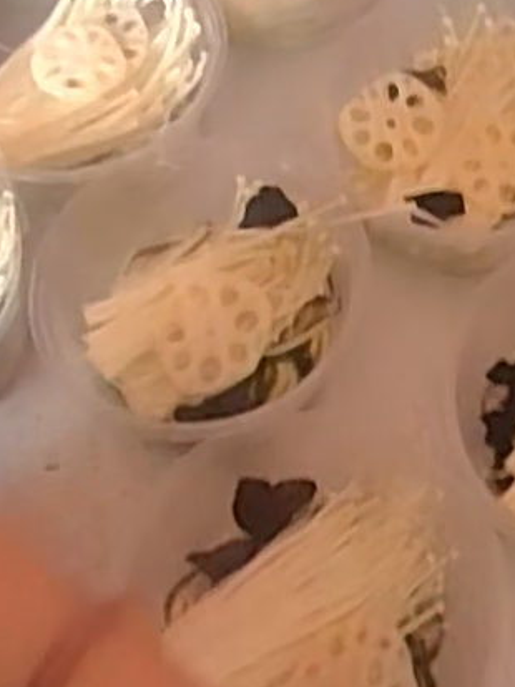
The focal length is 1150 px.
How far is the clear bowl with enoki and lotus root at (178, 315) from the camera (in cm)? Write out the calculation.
Opposite edges: (29, 296), (359, 296)
Actual size ~ 16.6 cm
Size in the image = 359 - 29 = 330 px
Distance from the camera = focal length * actual size / size in the image = 1150 * 16.6 / 330 = 57.8 cm
